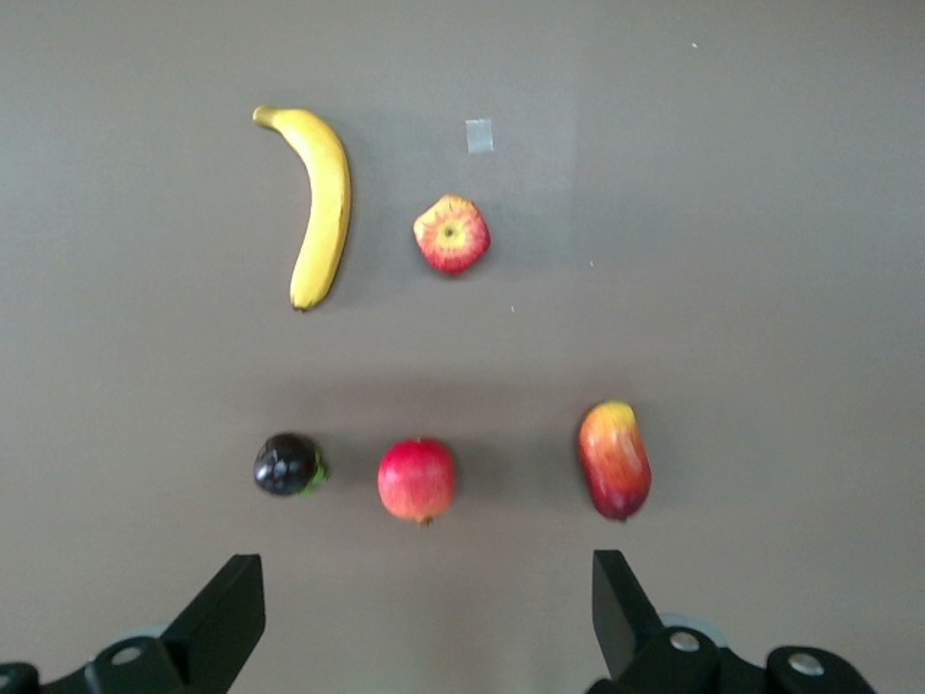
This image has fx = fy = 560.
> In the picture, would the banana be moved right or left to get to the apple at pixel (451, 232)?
right
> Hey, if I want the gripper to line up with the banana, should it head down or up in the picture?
up
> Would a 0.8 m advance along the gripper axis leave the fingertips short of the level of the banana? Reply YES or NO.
NO
